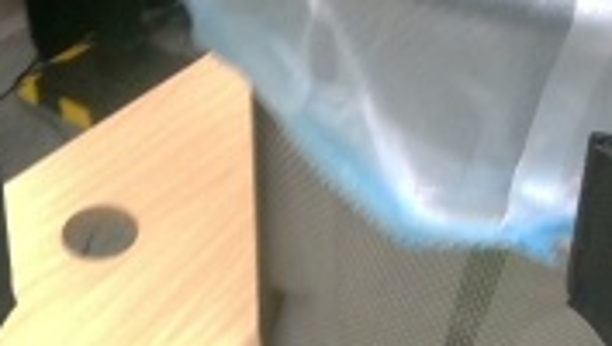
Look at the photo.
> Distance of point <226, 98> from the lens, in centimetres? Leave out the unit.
60.9
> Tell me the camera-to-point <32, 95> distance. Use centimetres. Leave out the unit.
166.7
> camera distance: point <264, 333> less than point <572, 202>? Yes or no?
No
